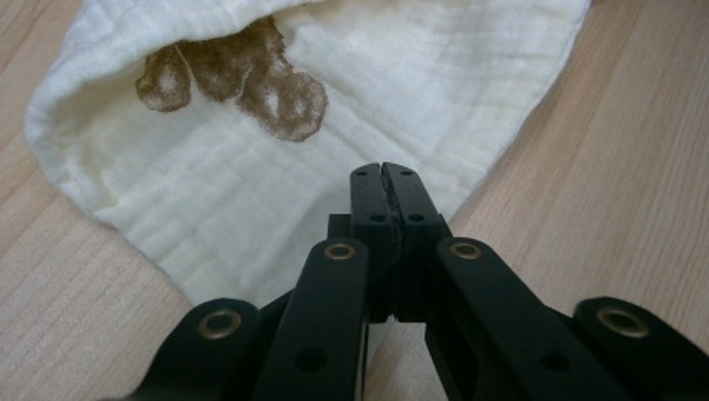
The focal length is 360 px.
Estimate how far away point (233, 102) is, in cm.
11.7
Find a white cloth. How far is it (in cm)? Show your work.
Location: (214, 184)
Edges: (35, 152), (500, 152)
Span in the image = 500 - 35 = 465 px
True span ~ 14.1 cm
Distance from the camera = focal length * true span / span in the image = 360 * 14.1 / 465 = 10.9 cm
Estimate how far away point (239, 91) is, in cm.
11.9
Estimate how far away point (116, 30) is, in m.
0.095
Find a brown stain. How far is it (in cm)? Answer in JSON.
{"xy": [239, 67], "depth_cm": 12.0}
